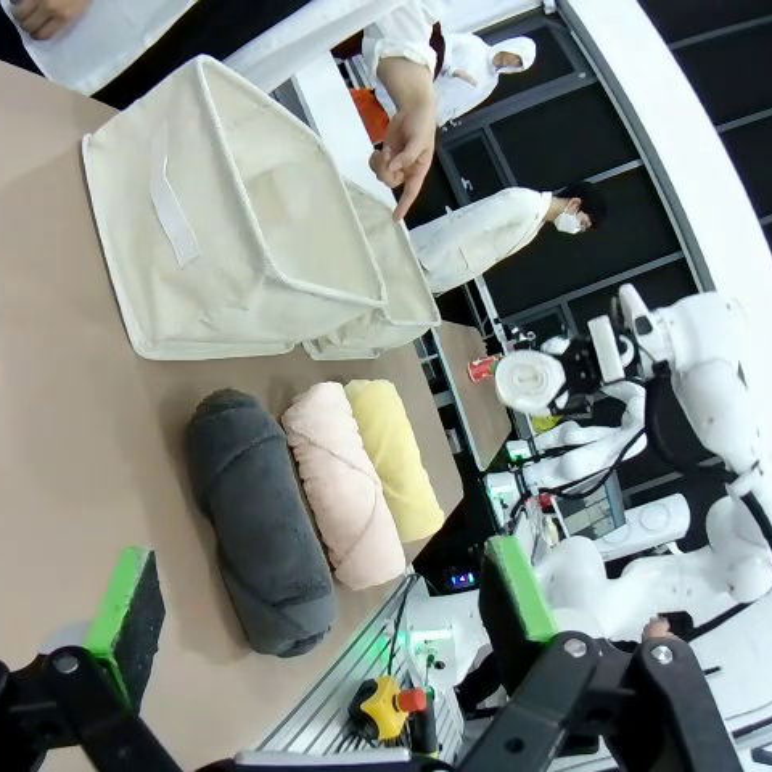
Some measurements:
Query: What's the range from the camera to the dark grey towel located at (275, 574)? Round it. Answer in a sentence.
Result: From where the picture was taken, the dark grey towel located at (275, 574) is about 41 cm away.
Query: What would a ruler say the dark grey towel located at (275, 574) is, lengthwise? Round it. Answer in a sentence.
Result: Lengthwise, the dark grey towel located at (275, 574) comes in at around 21 cm.
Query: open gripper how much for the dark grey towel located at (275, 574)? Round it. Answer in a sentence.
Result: The dark grey towel located at (275, 574) has a width of 7 cm.
